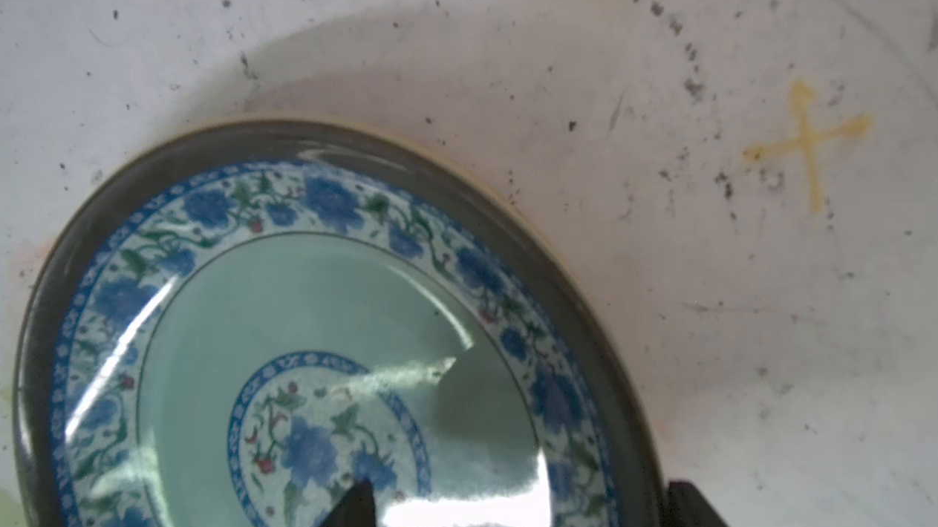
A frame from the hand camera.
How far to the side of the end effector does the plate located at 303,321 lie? Seen from the wrist camera, the plate located at 303,321 is offset from the fingertips by 0.048 m to the left.
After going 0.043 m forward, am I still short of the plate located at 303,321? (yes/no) No.
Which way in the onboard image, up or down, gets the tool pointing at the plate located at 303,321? Per the wrist feed, pointing the jaws at the plate located at 303,321 needs a move up.
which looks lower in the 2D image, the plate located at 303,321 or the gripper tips The gripper tips are lower in the 2D image.
